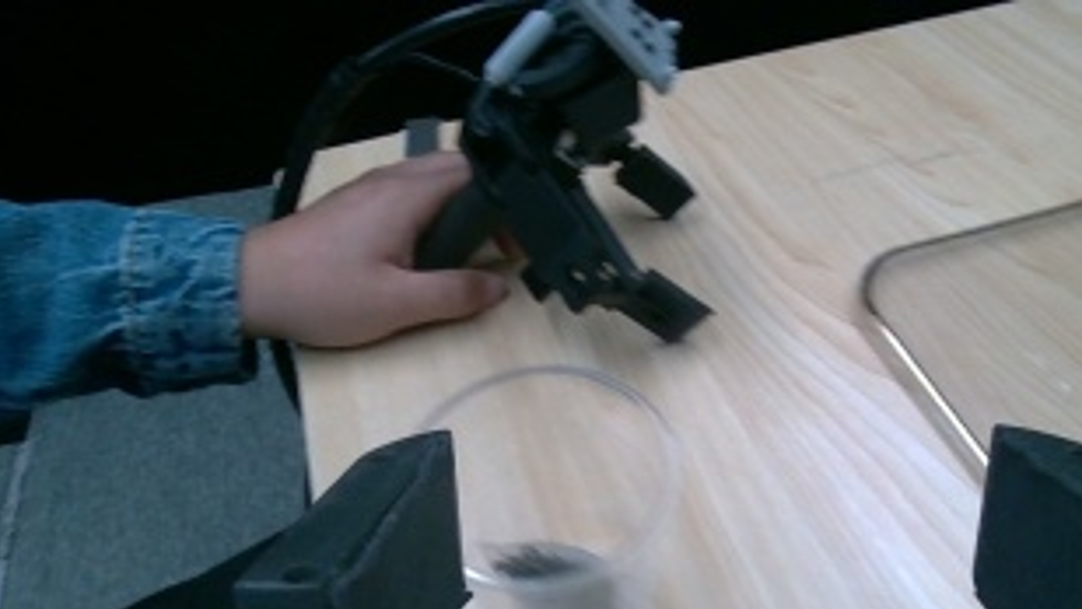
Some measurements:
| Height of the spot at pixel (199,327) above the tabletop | 4 cm |
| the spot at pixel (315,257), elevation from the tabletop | 5 cm |
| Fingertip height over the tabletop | 16 cm |
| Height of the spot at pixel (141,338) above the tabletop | 4 cm |
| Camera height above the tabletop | 25 cm |
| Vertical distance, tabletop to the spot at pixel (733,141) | 0 cm |
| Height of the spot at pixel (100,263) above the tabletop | 7 cm |
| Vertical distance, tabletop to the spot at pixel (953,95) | 0 cm |
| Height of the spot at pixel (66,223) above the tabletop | 8 cm |
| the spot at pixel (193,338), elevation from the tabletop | 3 cm |
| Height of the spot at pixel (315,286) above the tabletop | 4 cm |
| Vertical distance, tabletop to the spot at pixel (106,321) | 5 cm |
